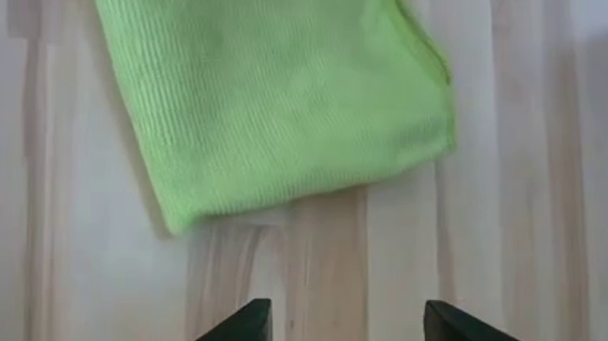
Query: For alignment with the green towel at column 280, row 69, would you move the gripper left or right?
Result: Left.
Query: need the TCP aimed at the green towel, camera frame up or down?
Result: Up.
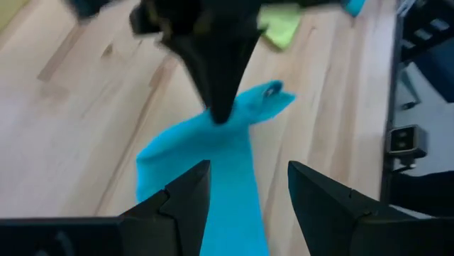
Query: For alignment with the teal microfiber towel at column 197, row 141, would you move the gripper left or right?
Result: Left.
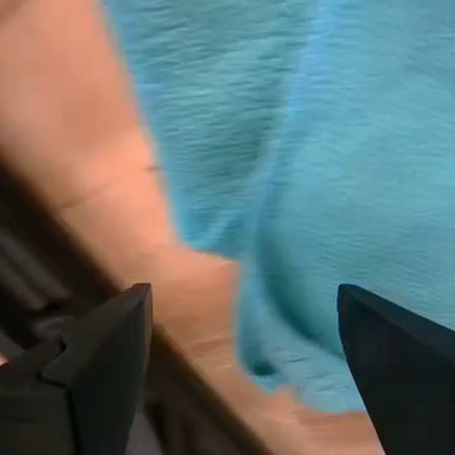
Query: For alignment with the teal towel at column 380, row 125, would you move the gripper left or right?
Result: Right.
